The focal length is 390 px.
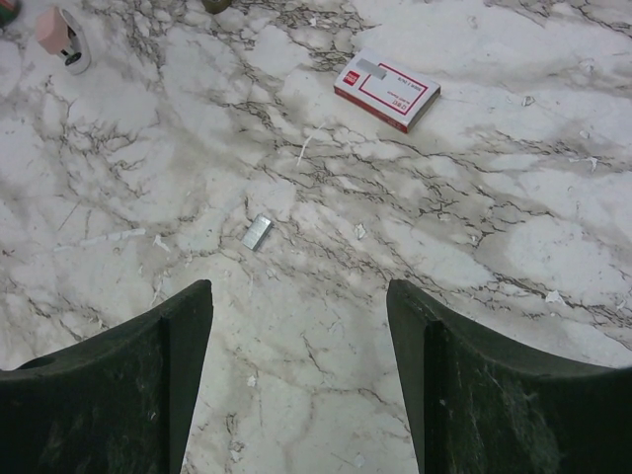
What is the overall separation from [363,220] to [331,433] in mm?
136

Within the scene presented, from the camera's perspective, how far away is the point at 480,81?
0.900ft

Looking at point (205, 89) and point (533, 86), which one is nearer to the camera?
point (533, 86)

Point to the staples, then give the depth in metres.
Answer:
[258, 232], 0.280 metres

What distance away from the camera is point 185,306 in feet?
0.381

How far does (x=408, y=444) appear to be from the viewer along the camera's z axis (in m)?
0.223

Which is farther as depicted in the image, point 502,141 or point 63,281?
point 63,281

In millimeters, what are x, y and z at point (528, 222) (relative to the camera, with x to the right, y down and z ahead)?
(131, -10, 240)

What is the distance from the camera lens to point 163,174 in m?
0.321

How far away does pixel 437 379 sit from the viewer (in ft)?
0.300

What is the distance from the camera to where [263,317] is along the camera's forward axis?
0.265 metres

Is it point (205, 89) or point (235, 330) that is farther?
point (205, 89)

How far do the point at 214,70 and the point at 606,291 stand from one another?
0.333 metres

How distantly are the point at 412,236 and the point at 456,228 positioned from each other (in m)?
0.028

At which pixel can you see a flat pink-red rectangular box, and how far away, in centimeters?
(387, 89), 27.7 centimeters

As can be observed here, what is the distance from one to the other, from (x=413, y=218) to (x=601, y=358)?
13.1cm

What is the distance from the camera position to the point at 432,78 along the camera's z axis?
284mm

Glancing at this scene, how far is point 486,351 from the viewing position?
0.079m

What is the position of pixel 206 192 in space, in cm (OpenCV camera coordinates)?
(-8.7, -3.7, 30.5)
